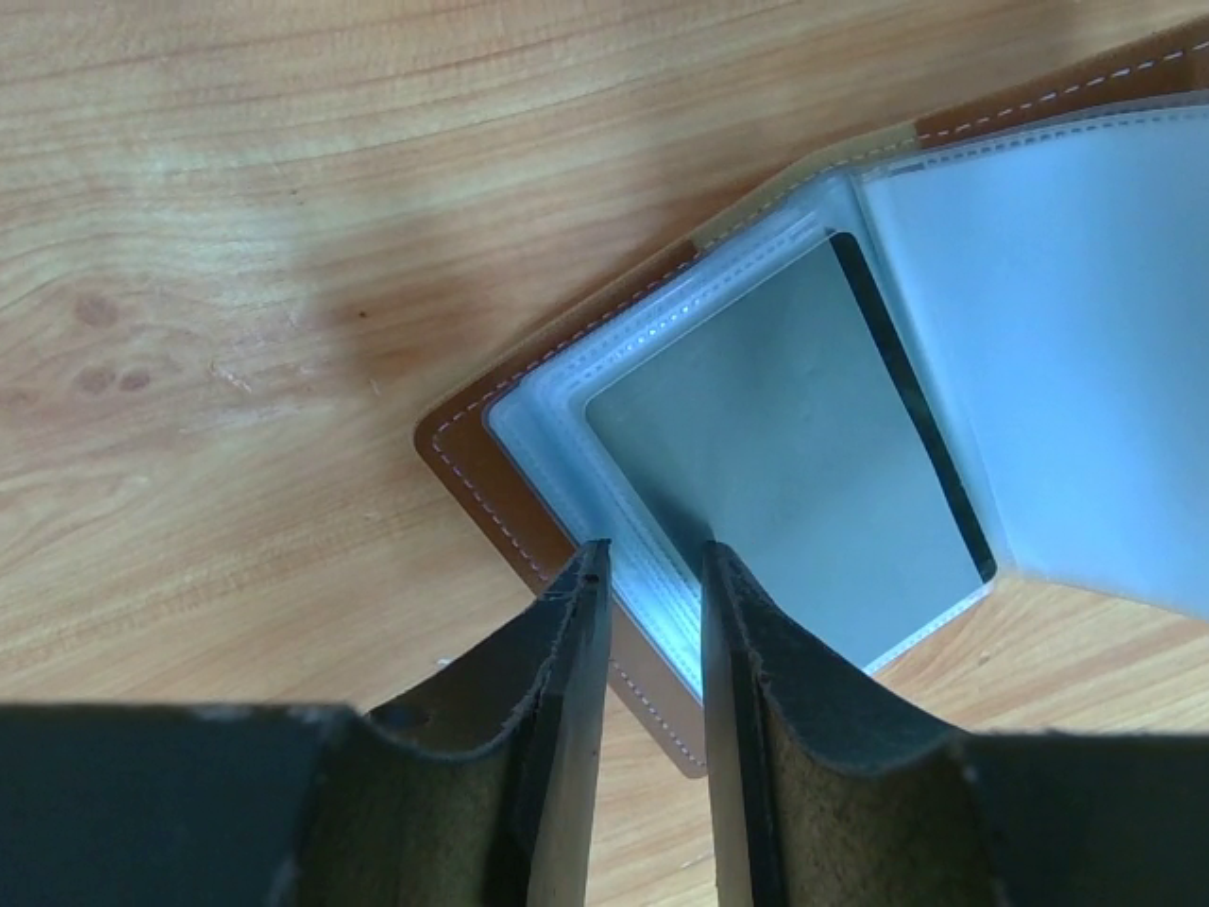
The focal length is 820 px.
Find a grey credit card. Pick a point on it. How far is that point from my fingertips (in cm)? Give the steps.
Where the fingertips would meet: at (653, 557), depth ≈ 14.9 cm
Grey credit card: at (766, 426), depth ≈ 14.5 cm
Ahead = object depth - fingertip depth = 14.5 - 14.9 = -0.4 cm
Right of the fingertips ≈ 2.0 cm
Down from the fingertips ≈ -2.4 cm
Straight-line distance = √(ahead² + right² + down²) = √((-0.4)² + 2.0² + (-2.4)²) = 3.1 cm
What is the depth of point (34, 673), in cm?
13.8
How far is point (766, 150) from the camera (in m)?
0.138
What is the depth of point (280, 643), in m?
0.148
